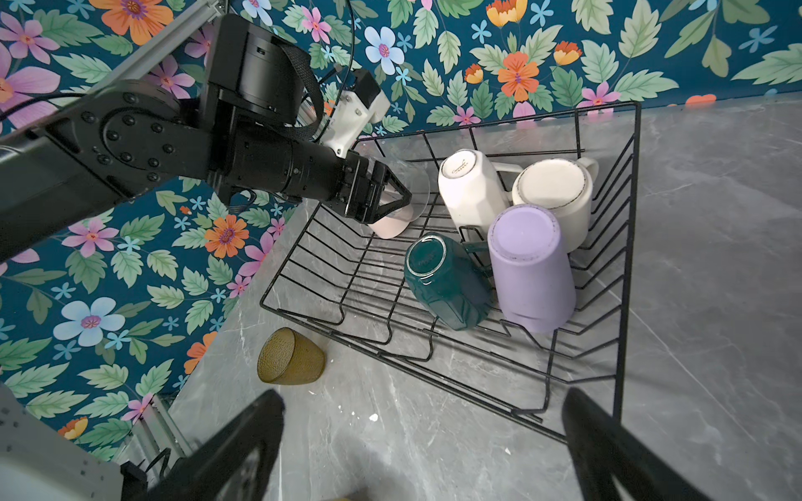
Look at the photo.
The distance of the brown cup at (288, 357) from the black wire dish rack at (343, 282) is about 16.5 cm.
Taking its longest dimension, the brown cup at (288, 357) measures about 9.6 cm.
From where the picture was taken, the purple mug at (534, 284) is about 25.1 cm away.
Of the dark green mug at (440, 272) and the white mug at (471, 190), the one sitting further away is the white mug.
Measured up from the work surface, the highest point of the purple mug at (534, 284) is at 15.6 cm.
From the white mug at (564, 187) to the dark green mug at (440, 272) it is 15.8 cm.
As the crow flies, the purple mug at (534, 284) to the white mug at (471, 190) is 13.3 cm.
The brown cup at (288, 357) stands 8.0 cm high.
